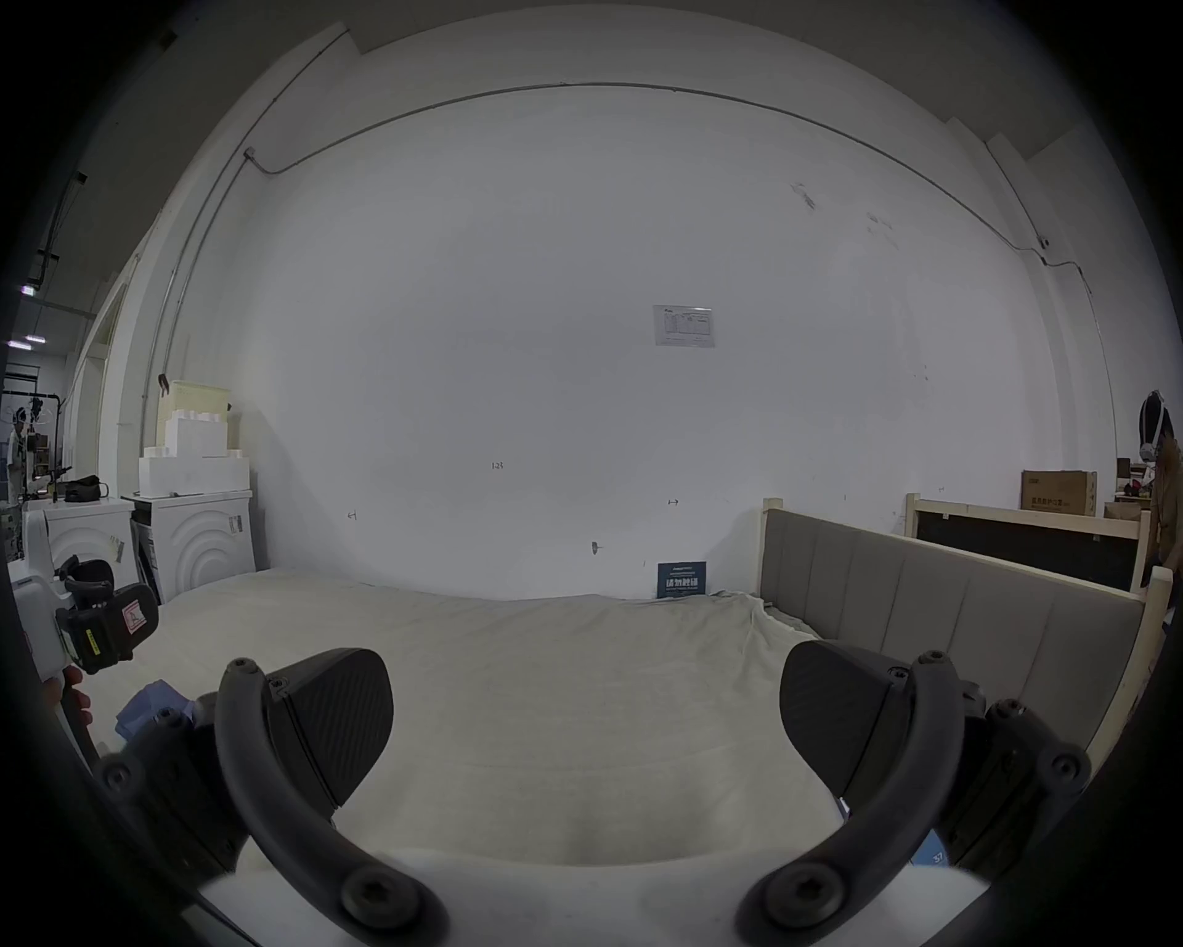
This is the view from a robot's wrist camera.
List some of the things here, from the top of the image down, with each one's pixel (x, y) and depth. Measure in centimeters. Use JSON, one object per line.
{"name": "white paper sign", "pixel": [674, 325], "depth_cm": 118.1}
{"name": "dark blue box", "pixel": [681, 579], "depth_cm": 119.1}

